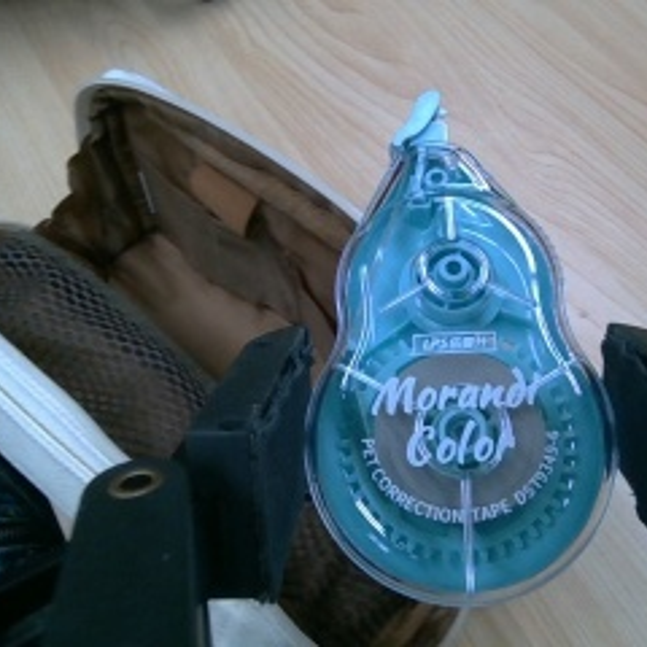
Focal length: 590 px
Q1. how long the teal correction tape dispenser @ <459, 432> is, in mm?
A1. It's about 61 mm long.

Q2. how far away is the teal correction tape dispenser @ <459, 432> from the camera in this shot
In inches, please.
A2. 3.3 in from the camera.

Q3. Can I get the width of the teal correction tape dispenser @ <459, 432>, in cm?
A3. It measures about 4.0 cm.

